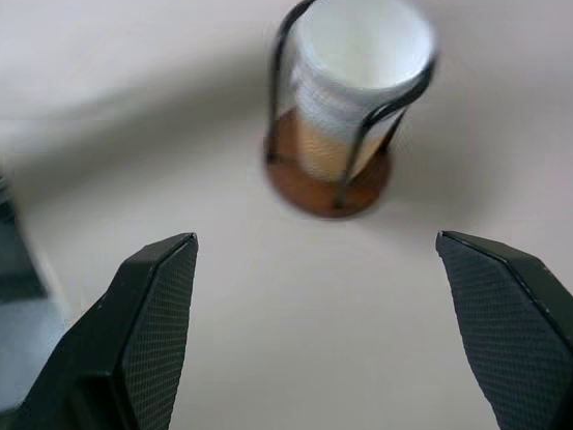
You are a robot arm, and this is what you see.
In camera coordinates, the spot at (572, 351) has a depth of 6.2cm.
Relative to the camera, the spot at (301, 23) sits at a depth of 21.6cm.
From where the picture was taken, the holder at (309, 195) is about 32.0cm away.
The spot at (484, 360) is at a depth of 8.4cm.
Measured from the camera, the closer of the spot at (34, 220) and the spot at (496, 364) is the spot at (496, 364).
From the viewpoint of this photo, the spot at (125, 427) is 6.1cm away.
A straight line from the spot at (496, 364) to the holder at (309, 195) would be 24.5cm long.
